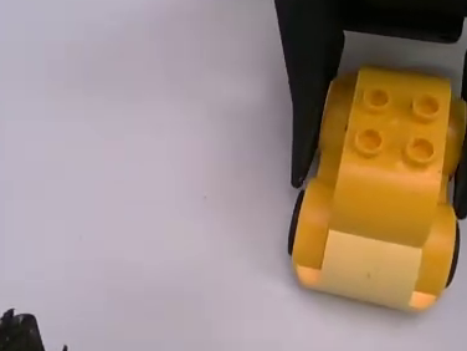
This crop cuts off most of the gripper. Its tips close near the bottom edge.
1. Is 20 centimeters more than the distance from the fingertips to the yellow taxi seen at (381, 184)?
Yes
